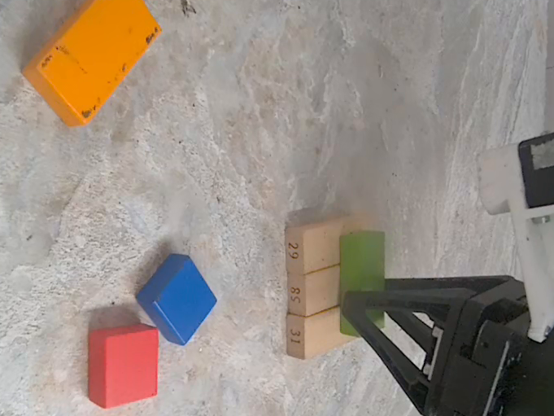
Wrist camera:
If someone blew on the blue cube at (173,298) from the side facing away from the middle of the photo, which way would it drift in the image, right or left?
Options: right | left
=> right
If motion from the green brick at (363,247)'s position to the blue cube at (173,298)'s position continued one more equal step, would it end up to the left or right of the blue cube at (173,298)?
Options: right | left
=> left
